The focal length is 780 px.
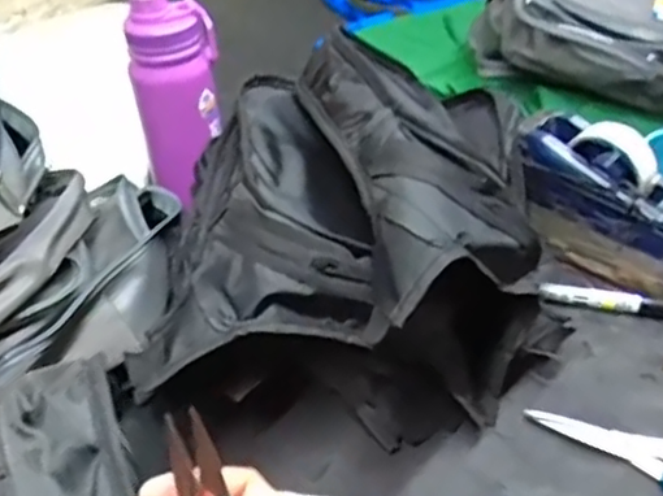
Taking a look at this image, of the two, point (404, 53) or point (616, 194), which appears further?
point (404, 53)

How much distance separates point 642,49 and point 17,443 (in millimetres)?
767

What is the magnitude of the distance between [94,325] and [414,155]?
0.264m

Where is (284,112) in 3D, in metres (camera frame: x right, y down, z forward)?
(-0.040, -0.116, 0.665)

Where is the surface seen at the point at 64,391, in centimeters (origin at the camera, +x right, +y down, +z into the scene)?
(-11.6, 6.2, 34.1)

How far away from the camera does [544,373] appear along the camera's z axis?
2.038ft

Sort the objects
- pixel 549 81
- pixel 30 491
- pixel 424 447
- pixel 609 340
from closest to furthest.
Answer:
pixel 30 491 → pixel 424 447 → pixel 609 340 → pixel 549 81

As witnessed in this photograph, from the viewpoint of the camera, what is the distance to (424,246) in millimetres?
488

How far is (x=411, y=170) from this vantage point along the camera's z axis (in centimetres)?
52.9

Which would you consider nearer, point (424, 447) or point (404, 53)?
point (424, 447)

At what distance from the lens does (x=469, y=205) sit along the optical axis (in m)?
0.528

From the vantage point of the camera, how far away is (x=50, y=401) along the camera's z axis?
0.339 m

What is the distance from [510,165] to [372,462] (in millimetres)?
320

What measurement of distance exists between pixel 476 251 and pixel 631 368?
21.0 cm

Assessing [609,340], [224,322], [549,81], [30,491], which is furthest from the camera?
[549,81]

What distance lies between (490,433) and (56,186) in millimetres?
450

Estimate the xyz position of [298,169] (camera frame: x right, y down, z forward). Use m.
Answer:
(-0.026, -0.061, 0.609)

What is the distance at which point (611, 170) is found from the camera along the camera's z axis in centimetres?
68.9

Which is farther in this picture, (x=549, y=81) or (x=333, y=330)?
(x=549, y=81)

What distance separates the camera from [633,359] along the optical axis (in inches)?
25.05

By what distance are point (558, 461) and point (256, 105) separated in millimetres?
368

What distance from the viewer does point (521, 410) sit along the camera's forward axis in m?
0.596

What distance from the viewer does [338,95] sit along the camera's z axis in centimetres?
61.0
